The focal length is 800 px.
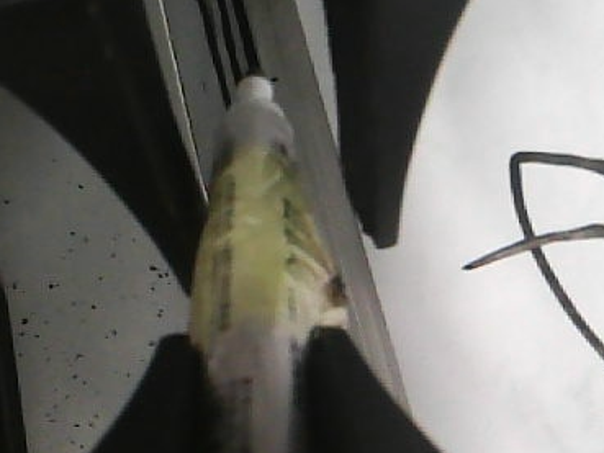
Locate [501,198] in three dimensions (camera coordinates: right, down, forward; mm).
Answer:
(61, -9, 251)

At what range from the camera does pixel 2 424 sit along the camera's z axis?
93.0 centimetres

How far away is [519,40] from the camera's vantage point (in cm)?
24.8

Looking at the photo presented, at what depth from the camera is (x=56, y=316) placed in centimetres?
106.3

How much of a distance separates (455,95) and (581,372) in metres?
0.091

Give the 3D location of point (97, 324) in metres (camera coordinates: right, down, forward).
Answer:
(-0.275, 0.132, 1.072)

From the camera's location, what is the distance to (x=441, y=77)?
0.263 m

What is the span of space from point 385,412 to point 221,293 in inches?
1.27

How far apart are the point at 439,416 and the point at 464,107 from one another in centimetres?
9.9

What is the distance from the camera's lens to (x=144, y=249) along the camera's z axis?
1.113 meters

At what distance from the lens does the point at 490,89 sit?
9.97 inches

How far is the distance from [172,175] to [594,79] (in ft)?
0.512

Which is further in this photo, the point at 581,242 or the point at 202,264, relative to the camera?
the point at 581,242

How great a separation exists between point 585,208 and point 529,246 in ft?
0.064

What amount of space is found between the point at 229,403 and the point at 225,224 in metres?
0.036

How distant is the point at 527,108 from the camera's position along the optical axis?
0.246 m

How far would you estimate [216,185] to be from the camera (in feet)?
0.450

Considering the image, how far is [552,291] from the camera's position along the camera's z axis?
24.2 centimetres

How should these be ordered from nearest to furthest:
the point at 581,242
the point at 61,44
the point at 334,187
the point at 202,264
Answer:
the point at 61,44 < the point at 202,264 < the point at 581,242 < the point at 334,187

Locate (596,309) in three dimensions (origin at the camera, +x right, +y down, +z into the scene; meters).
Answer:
(0.083, 0.023, 0.235)

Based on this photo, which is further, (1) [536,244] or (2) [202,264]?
(1) [536,244]

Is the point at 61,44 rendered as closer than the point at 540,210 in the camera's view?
Yes

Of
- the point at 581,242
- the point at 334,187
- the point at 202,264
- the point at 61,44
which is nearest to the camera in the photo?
the point at 61,44
